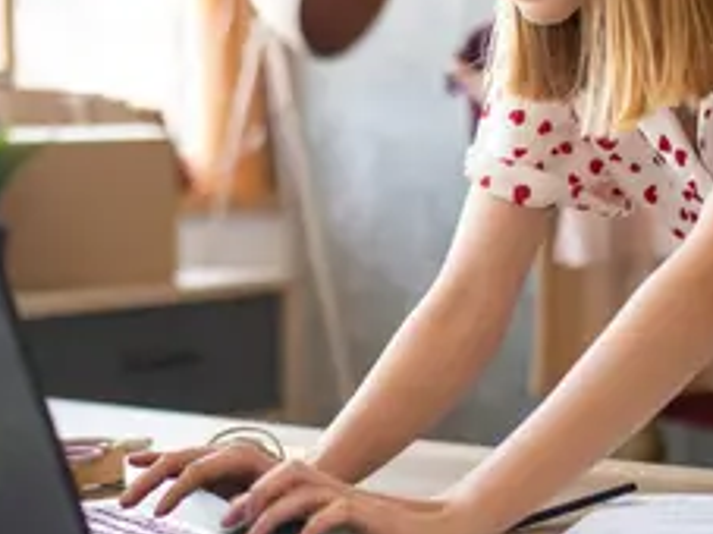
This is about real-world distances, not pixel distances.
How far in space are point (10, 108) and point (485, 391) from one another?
1.19 meters

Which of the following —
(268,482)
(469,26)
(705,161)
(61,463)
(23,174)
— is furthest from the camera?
(469,26)

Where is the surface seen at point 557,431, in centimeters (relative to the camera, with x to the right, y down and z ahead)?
(12, 10, 121)

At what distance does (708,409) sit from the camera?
3199 mm

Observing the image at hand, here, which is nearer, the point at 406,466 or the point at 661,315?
the point at 661,315

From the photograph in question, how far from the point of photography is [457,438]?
4068 mm

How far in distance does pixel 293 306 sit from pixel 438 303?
2.25m

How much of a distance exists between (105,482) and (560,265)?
1.78m

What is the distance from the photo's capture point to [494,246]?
5.01 ft

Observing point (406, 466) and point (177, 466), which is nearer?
point (177, 466)

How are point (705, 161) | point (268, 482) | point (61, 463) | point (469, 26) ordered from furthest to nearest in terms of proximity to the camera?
1. point (469, 26)
2. point (705, 161)
3. point (268, 482)
4. point (61, 463)

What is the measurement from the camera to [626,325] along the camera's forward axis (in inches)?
48.5

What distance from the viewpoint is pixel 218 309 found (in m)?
3.60

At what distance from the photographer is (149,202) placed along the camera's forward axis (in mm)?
3421

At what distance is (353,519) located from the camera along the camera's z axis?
3.76ft

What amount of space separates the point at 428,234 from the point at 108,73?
0.78 meters

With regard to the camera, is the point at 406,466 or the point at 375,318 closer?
the point at 406,466

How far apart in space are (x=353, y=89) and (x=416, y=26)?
22 cm

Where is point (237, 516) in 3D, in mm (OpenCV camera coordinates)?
(-72, 150, 1178)

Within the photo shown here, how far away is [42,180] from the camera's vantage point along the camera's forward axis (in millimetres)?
3263

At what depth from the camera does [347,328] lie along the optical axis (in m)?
4.28

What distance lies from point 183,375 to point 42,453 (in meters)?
2.54

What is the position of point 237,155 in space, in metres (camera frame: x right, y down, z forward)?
(-0.26, -0.24, 4.20)
